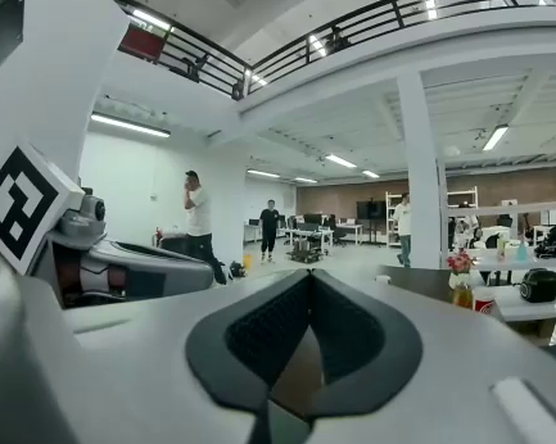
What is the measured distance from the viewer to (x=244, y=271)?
4186mm

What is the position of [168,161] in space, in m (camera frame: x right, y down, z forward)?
(-1.966, -0.999, 3.179)

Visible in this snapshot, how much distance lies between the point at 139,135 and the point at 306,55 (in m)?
2.904

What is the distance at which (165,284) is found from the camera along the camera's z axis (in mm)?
145

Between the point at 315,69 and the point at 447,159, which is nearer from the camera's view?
the point at 447,159

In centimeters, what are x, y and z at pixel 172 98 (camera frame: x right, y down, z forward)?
(-145.9, -154.2, 212.2)

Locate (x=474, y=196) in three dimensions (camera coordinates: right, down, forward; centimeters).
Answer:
(536.6, -42.5, 370.2)

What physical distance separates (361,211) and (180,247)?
525.4 cm

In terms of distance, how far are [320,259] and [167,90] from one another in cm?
473.0

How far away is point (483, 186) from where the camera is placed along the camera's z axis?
346.0cm

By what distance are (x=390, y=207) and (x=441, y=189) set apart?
16.704ft

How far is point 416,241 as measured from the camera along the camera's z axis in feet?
3.966

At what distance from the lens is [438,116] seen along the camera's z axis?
191.7cm

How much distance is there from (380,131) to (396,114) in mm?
623

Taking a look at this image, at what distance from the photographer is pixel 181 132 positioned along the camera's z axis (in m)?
3.235

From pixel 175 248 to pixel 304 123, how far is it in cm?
282.5

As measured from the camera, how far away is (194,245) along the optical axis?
3052 millimetres

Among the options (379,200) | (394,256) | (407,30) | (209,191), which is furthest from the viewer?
(379,200)

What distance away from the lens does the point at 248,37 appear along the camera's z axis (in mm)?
2978

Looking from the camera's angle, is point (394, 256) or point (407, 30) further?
point (394, 256)

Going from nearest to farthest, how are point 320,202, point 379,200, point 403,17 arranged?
point 403,17 < point 379,200 < point 320,202

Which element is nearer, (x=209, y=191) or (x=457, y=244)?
(x=457, y=244)

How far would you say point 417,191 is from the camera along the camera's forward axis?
1.163m
